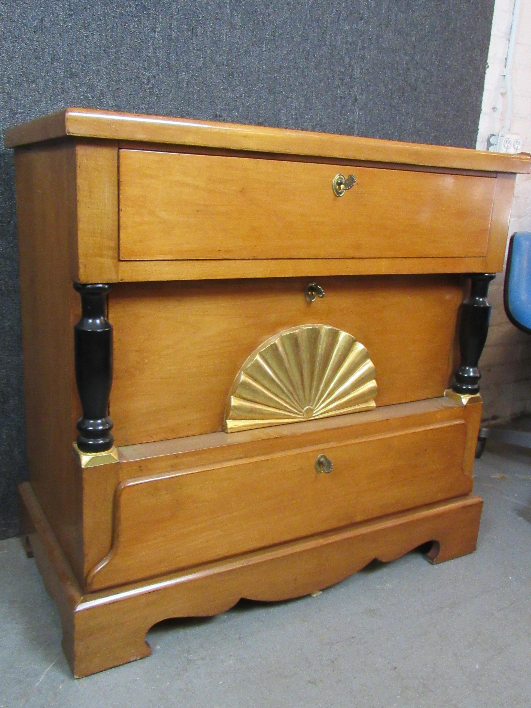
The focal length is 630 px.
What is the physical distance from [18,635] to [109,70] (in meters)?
1.16

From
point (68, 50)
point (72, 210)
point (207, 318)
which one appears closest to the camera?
point (72, 210)

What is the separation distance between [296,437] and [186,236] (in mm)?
448

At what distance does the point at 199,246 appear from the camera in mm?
997

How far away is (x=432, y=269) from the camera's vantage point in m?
1.30

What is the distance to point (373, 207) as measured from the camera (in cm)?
117

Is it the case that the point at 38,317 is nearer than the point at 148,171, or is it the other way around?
the point at 148,171

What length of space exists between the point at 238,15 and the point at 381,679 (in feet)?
4.78

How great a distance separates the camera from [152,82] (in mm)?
1418

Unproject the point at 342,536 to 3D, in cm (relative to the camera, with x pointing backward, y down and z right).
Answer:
(-130, 38, 16)

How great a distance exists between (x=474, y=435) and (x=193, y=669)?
2.63ft

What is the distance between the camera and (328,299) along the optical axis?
124cm

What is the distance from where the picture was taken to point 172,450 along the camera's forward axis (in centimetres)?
107

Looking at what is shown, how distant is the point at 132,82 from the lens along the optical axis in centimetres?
140

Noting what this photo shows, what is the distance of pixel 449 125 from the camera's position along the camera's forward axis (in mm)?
1977

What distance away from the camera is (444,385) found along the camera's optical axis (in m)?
1.48

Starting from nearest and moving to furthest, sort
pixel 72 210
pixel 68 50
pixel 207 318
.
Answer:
pixel 72 210 → pixel 207 318 → pixel 68 50

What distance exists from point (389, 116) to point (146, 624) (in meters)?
1.48

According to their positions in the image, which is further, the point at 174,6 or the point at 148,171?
the point at 174,6

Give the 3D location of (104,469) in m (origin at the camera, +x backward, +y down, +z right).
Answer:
(-1.00, 0.19, -0.26)

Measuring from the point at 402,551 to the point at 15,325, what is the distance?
100 cm

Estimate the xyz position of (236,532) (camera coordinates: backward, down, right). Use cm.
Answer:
(-116, 33, -5)

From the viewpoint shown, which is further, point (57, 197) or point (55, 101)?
point (55, 101)
